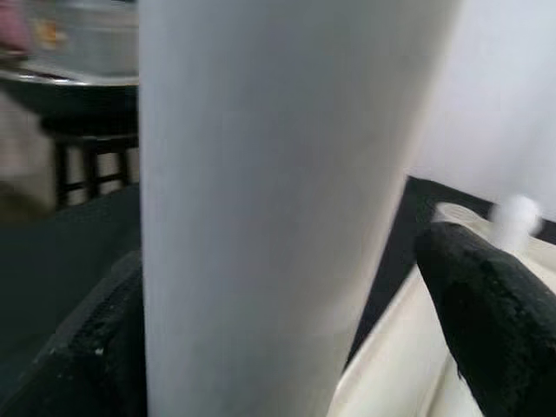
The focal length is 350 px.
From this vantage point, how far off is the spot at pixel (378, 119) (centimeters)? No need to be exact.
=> approximately 5 centimeters
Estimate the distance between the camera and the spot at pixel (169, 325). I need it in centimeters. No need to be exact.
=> approximately 6 centimeters
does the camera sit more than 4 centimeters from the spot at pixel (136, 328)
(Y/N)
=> Y
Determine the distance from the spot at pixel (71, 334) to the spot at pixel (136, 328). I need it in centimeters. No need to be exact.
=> approximately 1 centimeter
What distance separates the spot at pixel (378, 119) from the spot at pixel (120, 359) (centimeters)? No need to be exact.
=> approximately 6 centimeters
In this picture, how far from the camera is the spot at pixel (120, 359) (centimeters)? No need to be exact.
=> approximately 6 centimeters
